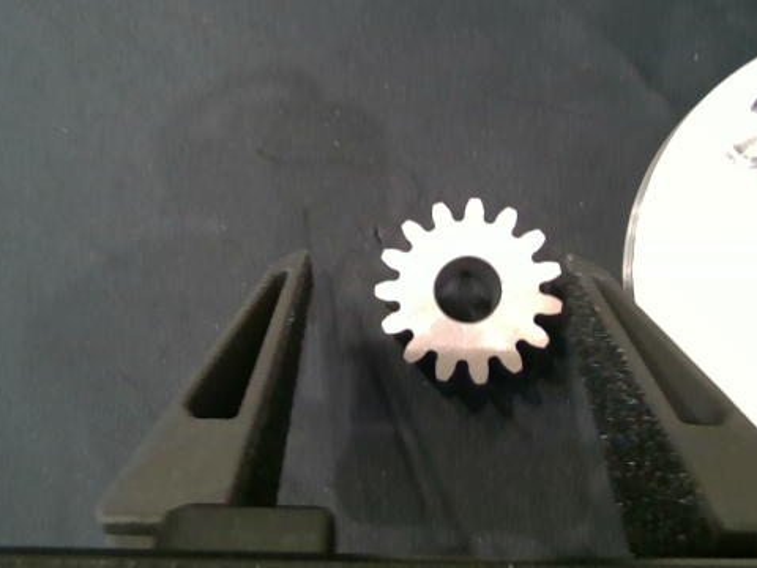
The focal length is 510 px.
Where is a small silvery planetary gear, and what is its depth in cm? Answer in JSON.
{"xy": [467, 253], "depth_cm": 11.4}
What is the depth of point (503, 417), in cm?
13.7
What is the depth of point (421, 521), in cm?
13.6
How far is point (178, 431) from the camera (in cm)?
7.4
